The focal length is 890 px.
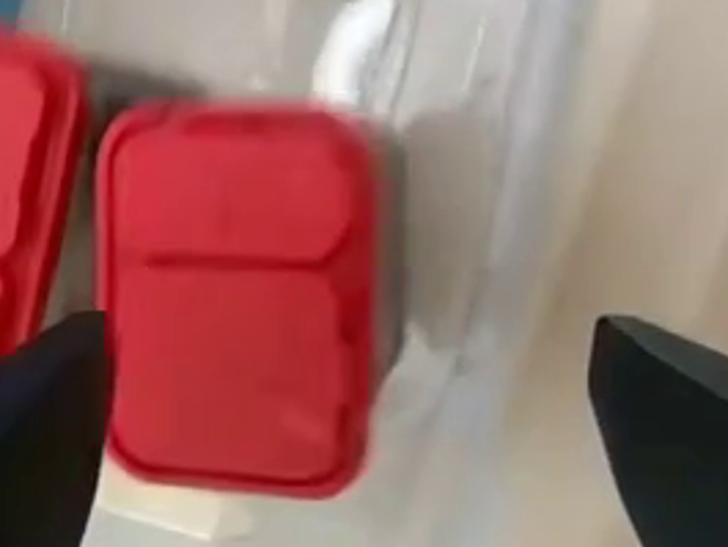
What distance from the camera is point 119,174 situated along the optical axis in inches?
5.37

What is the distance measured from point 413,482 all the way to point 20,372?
0.155 metres

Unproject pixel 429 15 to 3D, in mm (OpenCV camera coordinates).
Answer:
(15, -61, 210)

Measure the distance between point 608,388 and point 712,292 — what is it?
0.118 meters

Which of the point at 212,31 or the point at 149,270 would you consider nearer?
the point at 149,270

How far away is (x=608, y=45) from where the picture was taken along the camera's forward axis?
207 millimetres

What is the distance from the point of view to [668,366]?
0.303 feet

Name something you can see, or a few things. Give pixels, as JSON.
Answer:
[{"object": "clear tray", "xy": [484, 26]}]

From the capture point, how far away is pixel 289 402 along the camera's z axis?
13.8 centimetres

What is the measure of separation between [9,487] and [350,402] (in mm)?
71

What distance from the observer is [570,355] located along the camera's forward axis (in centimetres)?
21.7

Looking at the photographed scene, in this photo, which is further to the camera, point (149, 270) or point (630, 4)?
point (630, 4)

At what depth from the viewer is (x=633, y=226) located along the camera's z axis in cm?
21.2

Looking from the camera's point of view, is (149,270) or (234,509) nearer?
(149,270)

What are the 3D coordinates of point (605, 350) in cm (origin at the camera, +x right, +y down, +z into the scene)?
(2.7, 0.9, 10.8)

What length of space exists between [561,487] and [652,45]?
4.11 inches

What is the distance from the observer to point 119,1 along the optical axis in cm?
21.8

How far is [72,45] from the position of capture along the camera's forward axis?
0.221 meters
